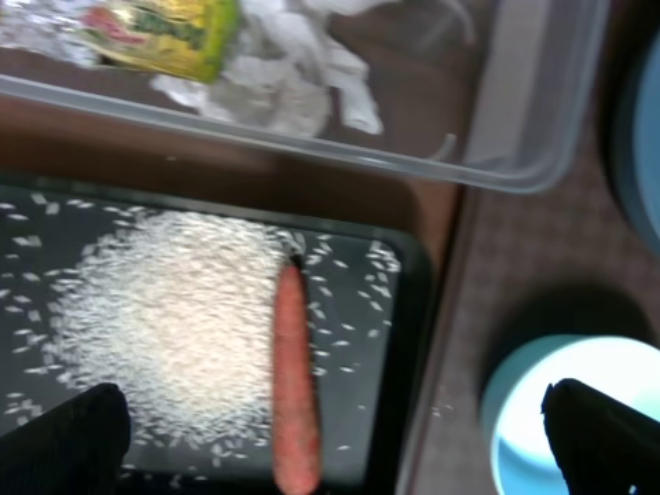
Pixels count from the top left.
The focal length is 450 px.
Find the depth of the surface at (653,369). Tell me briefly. The depth is 0.244 meters.
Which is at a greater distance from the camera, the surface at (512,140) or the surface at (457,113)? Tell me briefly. The more distant is the surface at (457,113).
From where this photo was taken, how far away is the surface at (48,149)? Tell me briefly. About 0.251 meters from the camera.
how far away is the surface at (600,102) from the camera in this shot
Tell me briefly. It's about 0.269 meters away.
